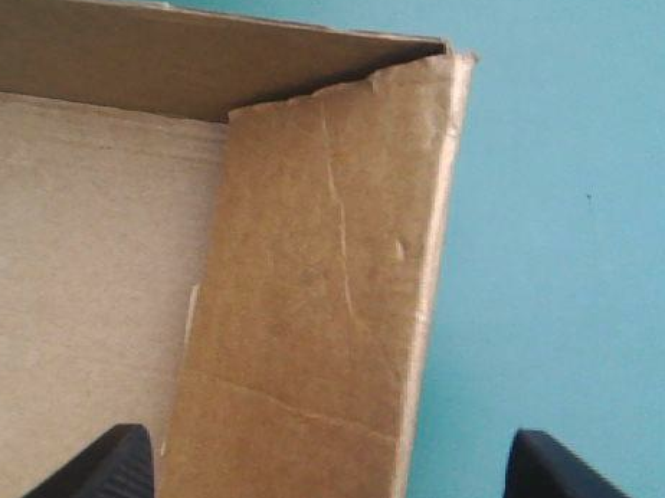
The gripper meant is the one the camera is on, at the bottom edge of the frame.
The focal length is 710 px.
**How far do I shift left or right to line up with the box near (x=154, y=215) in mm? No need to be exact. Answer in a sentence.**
The TCP must translate sideways to align with the box, by 62 mm to the left.

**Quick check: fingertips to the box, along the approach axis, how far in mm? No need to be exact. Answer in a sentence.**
The box lies ahead of the gripper tips, along the gripper axis, by 148 mm.

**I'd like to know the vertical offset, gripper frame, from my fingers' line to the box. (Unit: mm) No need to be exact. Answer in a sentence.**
On the wrist cam picture, the box is away from where the fingers aim, vertically, by 8 mm up.

